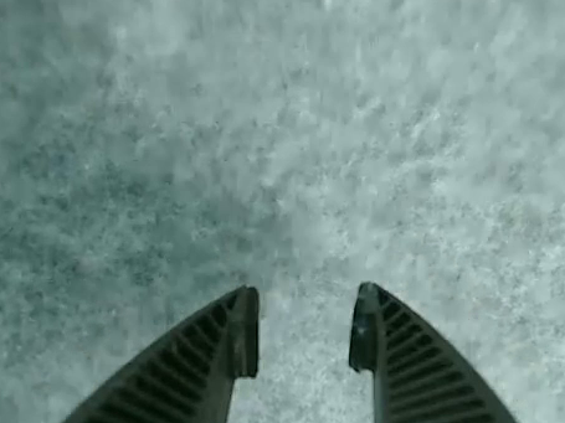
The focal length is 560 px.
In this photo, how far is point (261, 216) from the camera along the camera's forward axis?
0.154 m

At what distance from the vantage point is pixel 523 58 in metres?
0.153

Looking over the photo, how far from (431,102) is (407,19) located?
2.4cm

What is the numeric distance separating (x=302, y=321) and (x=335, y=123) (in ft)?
0.182

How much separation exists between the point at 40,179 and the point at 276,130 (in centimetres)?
6.6

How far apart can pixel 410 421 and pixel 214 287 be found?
7.8 cm

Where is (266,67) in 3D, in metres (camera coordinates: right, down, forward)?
(-0.004, -0.040, 0.155)

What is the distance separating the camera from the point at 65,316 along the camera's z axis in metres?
0.155

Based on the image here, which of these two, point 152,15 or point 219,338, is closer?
point 219,338

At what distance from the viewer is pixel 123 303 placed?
6.08 inches

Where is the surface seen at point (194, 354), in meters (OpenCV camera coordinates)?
(-0.016, 0.026, 0.105)

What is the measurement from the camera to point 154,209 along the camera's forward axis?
155 millimetres

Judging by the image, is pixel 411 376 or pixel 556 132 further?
pixel 556 132

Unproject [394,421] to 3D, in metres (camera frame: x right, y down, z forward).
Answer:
(0.018, 0.033, 0.088)

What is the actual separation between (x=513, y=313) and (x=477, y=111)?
2.23 inches

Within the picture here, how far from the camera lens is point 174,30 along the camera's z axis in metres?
0.156

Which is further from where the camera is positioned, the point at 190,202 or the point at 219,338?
the point at 190,202

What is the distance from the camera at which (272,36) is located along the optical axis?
6.12 inches

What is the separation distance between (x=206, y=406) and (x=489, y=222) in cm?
9.5

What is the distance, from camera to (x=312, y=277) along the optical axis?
153 millimetres

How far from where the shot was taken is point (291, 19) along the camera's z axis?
0.156 metres
